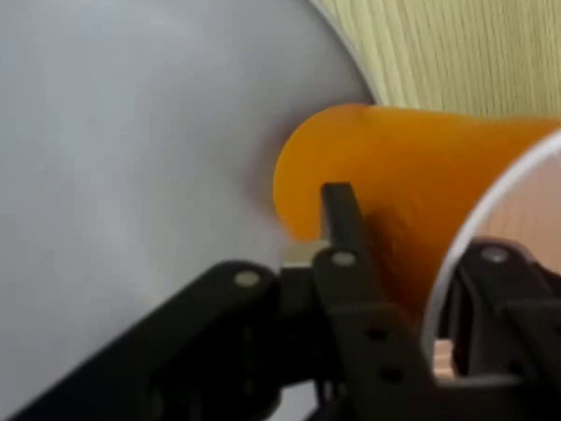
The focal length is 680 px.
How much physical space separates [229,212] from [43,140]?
7.2 cm

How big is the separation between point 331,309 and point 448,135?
2.78 inches

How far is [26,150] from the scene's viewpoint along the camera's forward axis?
224 mm

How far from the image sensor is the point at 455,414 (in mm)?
91

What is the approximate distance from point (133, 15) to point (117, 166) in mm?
52

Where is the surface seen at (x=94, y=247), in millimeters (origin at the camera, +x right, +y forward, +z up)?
(-66, 244, -13)

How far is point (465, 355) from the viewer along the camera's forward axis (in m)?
0.138

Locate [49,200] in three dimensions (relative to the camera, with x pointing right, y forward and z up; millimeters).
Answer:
(-79, 232, 4)

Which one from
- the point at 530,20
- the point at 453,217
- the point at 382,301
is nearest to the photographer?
the point at 382,301

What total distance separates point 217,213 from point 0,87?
3.47 inches

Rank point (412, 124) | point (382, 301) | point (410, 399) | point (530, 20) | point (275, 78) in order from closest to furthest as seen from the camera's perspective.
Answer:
1. point (410, 399)
2. point (382, 301)
3. point (412, 124)
4. point (275, 78)
5. point (530, 20)

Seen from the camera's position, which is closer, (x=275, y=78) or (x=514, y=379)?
(x=514, y=379)

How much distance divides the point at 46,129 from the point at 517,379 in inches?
6.84

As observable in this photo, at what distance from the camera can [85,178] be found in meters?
0.235

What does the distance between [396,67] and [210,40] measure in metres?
0.077

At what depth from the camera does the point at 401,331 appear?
10.1cm

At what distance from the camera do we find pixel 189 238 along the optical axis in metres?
0.255

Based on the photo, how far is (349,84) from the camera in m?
0.257

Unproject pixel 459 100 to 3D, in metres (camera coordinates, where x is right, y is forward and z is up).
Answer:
(0.074, 0.283, 0.046)

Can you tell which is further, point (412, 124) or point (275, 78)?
point (275, 78)

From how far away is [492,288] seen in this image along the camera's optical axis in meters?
0.121

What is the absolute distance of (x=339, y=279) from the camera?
12.4cm
